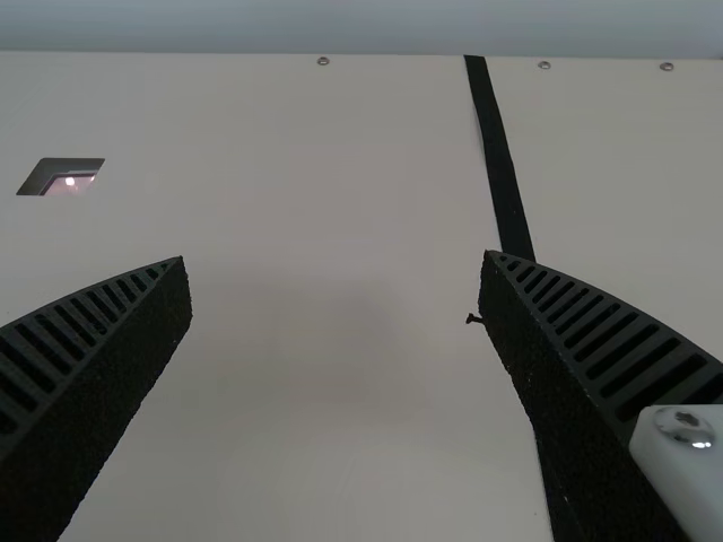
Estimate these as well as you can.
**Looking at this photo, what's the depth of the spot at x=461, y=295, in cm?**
32.1

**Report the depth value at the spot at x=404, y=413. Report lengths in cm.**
27.0

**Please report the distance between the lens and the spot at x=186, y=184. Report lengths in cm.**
39.3

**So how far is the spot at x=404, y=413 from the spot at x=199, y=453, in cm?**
12.3

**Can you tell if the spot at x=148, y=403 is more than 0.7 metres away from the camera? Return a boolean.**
False

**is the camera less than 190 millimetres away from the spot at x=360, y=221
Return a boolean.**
False

